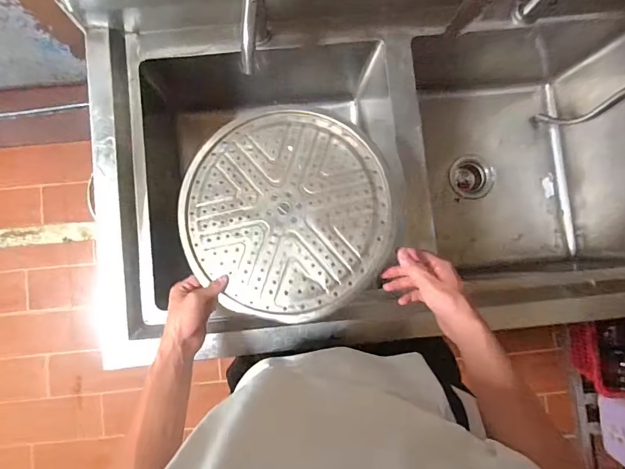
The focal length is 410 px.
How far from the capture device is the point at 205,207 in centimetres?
62.8

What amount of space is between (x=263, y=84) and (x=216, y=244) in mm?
540

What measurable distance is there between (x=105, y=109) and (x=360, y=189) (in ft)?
1.468

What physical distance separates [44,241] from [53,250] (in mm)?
51

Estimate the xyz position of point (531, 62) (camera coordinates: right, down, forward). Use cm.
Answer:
(53.0, -41.9, 102.0)

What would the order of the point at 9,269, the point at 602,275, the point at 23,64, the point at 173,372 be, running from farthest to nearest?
the point at 9,269 > the point at 23,64 > the point at 602,275 > the point at 173,372

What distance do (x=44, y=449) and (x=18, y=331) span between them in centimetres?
39.6

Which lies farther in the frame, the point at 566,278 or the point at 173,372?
the point at 566,278

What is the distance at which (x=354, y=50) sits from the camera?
3.330ft

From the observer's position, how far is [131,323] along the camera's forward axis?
2.184ft

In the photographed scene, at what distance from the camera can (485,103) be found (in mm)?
1134

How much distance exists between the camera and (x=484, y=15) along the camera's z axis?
79.0 cm

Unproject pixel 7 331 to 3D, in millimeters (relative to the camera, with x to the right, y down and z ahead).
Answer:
(-1009, 321, 1300)

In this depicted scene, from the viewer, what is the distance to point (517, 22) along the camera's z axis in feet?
2.487

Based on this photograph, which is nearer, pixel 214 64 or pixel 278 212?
pixel 278 212

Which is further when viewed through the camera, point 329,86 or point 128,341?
point 329,86

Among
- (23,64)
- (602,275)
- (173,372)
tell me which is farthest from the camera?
(23,64)

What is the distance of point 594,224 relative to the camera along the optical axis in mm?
980

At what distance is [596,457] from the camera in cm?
137.6

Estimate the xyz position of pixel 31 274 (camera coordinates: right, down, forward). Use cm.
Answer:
(-94.8, 13.4, 132.2)

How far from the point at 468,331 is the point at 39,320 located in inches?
54.52

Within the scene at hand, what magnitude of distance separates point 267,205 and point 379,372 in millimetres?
284

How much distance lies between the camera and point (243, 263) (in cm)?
61.3
